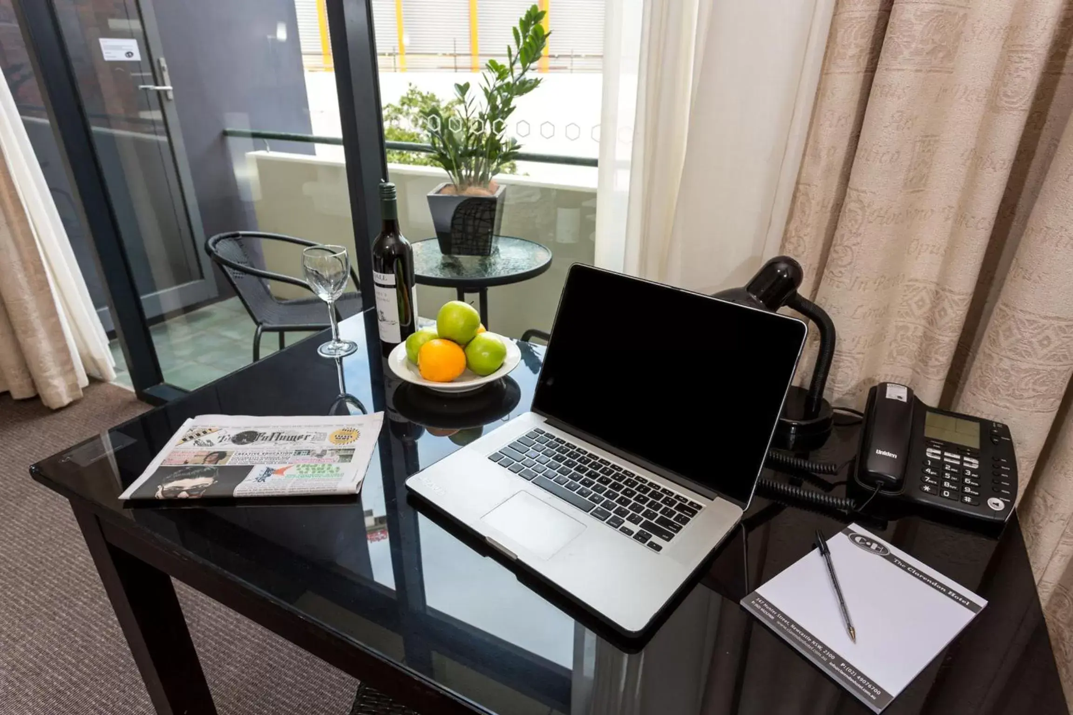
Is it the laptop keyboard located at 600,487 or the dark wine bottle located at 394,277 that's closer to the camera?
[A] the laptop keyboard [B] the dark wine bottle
A
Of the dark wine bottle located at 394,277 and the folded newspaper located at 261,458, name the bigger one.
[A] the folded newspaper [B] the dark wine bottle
A
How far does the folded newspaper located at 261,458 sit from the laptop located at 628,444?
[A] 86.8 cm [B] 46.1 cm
B
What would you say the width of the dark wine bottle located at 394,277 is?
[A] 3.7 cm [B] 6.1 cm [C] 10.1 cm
B
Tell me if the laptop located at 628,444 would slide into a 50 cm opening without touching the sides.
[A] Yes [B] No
A
